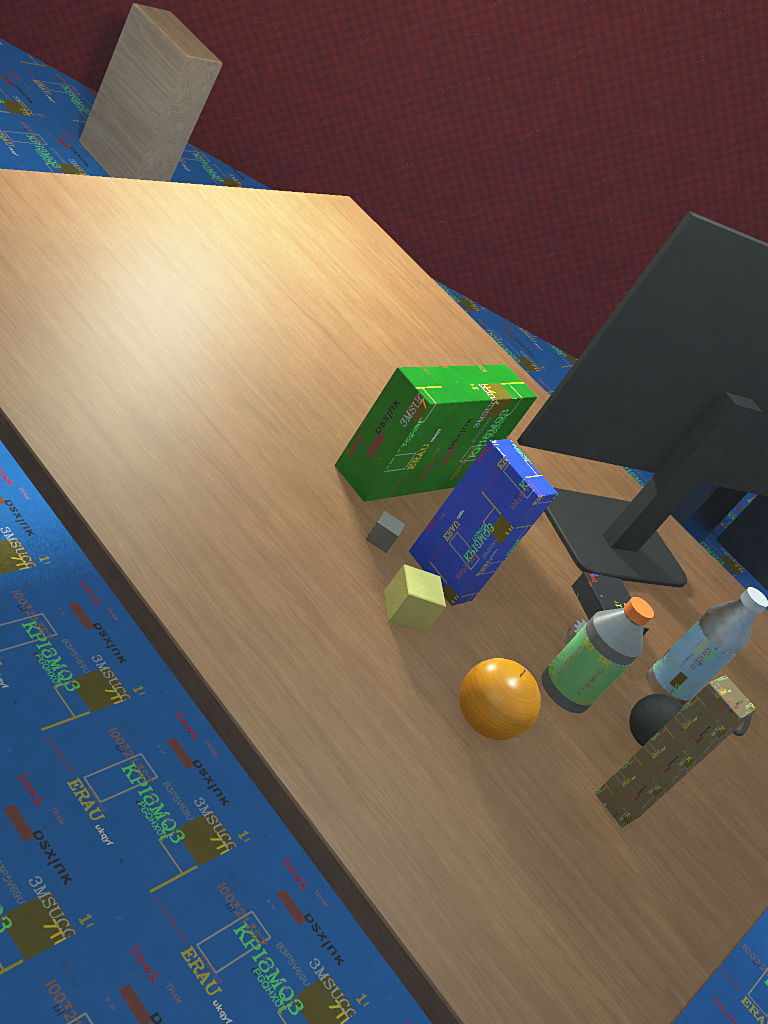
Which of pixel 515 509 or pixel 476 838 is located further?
pixel 515 509

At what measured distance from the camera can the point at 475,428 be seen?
1418 millimetres

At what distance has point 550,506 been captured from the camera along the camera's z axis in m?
1.592

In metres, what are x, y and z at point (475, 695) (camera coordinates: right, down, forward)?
(0.092, 0.185, 1.145)

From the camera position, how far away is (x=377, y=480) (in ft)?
4.474

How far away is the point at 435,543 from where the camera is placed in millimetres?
1325

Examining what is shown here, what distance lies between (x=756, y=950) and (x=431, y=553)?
4.962 ft

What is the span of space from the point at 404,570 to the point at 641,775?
0.326m

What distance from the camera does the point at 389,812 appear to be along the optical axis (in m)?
1.038

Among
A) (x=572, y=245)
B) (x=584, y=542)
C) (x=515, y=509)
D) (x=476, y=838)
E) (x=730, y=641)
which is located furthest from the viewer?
(x=572, y=245)

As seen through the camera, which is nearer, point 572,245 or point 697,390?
point 697,390

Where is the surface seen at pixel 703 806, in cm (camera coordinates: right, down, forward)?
(36.1, 33.2, 128.4)

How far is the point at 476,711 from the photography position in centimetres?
114.4

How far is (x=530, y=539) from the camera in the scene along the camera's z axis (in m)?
1.519

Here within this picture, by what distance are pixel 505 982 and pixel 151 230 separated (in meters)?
1.112

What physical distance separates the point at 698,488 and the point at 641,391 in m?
1.846

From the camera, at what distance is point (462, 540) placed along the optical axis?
1.298 meters
